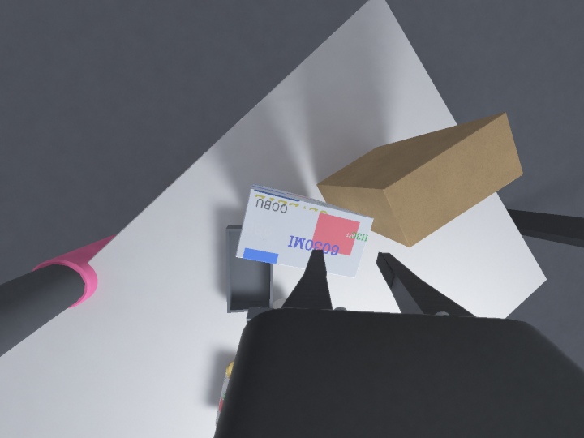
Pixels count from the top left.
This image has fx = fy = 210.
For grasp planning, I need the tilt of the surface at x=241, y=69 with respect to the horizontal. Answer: 0 deg
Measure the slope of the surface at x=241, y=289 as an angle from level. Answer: 0 deg
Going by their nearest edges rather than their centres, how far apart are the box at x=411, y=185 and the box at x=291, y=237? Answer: 22mm
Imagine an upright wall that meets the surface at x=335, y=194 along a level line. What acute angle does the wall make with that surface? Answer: 0 deg
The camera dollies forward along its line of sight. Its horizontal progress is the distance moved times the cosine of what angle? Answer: 76 deg
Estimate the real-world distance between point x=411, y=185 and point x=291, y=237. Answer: 125mm
